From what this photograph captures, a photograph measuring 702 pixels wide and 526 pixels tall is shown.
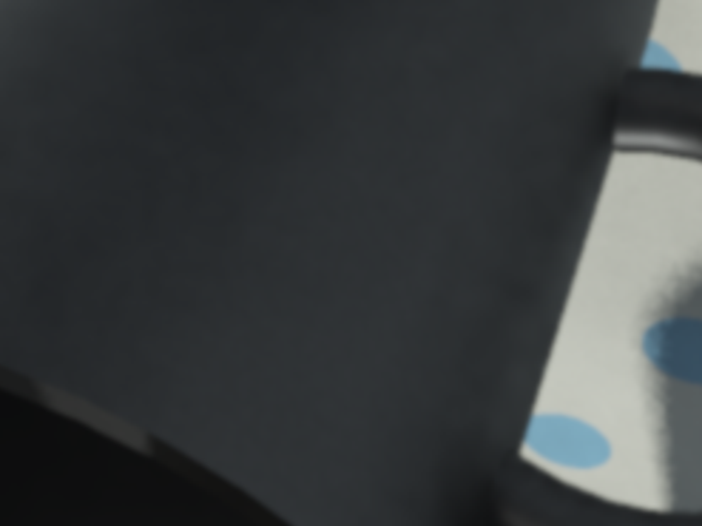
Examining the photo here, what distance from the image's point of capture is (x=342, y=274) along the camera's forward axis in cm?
9.8

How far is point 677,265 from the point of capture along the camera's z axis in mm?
196

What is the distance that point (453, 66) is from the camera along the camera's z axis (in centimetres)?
11.4

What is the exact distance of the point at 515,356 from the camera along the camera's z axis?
4.49 inches

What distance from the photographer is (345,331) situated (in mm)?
97

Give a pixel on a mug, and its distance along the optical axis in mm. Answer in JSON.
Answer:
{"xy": [294, 248], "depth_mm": 97}

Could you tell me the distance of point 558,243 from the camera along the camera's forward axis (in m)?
0.123
